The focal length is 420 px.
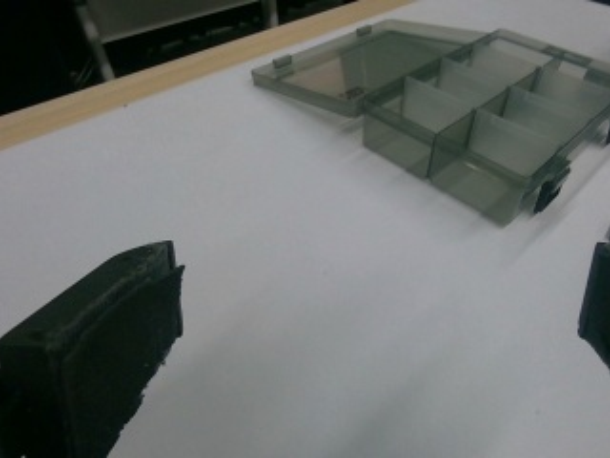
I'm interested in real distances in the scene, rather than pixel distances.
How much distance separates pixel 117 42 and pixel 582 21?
1734 millimetres

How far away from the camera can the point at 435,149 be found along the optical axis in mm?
263

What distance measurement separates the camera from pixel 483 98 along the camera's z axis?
12.70 inches

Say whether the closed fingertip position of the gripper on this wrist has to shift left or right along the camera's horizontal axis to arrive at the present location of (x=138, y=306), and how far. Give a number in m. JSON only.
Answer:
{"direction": "left", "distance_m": 0.049}

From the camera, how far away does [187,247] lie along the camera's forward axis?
0.855 feet

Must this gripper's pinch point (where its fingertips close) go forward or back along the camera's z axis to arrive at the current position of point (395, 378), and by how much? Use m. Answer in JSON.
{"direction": "forward", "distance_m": 0.085}

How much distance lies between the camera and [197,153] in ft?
1.07

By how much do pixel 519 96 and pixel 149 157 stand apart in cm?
28.3

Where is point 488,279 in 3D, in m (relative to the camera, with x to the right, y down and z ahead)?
(0.108, 0.030, 0.233)

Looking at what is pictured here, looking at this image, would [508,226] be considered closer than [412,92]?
Yes

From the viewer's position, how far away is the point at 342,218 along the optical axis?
0.889ft

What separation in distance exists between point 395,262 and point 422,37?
0.31m

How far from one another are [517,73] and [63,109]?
1.378 ft

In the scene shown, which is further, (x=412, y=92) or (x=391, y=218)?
(x=412, y=92)

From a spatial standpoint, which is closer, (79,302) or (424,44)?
(79,302)

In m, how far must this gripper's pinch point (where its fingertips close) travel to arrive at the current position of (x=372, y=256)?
0.14

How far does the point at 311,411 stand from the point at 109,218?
18.2 cm

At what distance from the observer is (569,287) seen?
0.741 feet

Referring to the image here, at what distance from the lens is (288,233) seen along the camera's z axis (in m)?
0.26

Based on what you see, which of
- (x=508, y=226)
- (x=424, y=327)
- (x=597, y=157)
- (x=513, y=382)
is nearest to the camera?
(x=513, y=382)

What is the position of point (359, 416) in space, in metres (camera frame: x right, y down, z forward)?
(0.025, 0.086, 0.186)

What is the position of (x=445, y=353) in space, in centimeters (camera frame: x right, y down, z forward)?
(7.1, 6.3, 20.4)

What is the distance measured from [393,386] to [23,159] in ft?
1.02

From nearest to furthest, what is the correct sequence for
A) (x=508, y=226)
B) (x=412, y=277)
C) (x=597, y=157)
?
(x=412, y=277) → (x=508, y=226) → (x=597, y=157)

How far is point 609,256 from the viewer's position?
0.247 ft

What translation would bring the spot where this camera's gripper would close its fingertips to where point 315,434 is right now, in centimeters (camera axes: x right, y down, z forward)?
(-1.5, 8.3, 7.1)

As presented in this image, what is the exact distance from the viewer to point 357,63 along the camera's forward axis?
1.357ft
